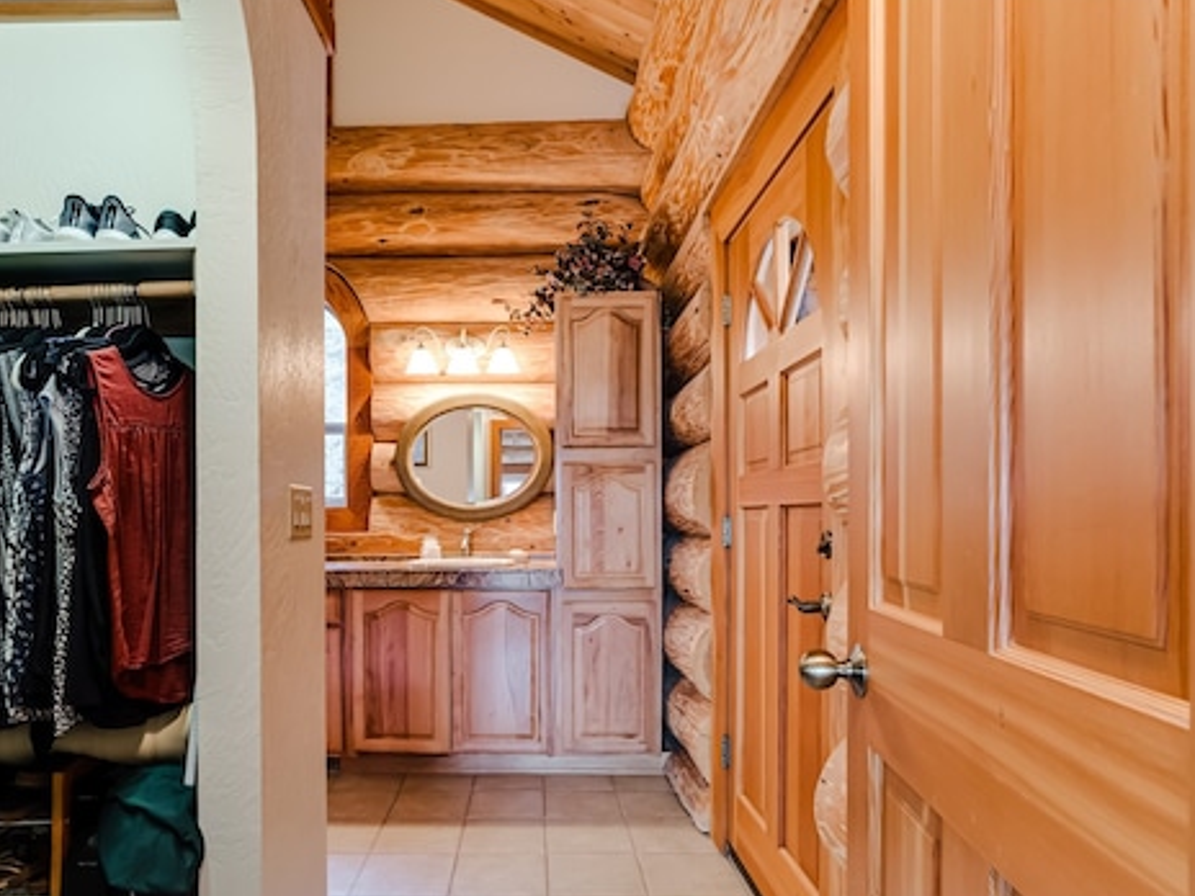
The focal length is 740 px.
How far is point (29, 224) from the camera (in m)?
1.592
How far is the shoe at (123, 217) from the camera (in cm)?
165.6
